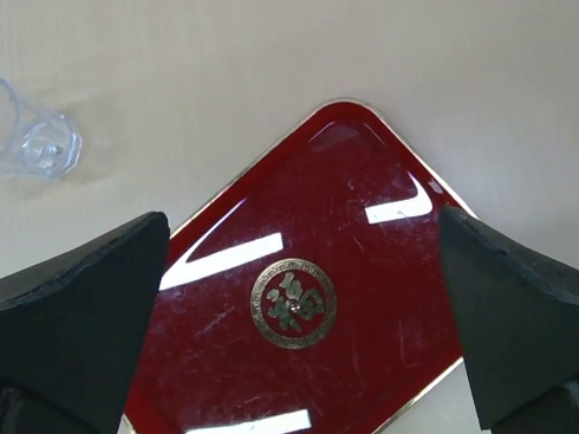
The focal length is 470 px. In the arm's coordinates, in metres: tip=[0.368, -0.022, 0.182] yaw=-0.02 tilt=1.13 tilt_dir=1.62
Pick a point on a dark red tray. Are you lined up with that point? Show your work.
Dark red tray: at (300, 323)
Where the gripper would land, going straight down: (345, 250)
Gap right in the image ~ -0.029 m
Gap up in the image ~ -0.045 m
Image right, in the arm's axes = (cos(yaw), sin(yaw)) = (cos(-0.02), sin(-0.02)) = (1.000, -0.020)
Image up, in the arm's axes = (-sin(yaw), cos(yaw)) = (0.020, 1.000)
Move = gap right * image right + gap up * image up = -0.029 * (1.000, -0.020) + (-0.045) * (0.020, 1.000) = (-0.030, -0.044) m
Goal = tip + move = (0.368, -0.022) + (-0.030, -0.044) = (0.338, -0.066) m
Length of the move = sqrt((-0.030)**2 + (-0.044)**2) = 0.053 m
Lined up (within 0.02 m)? 0.053 >= 0.02, so no
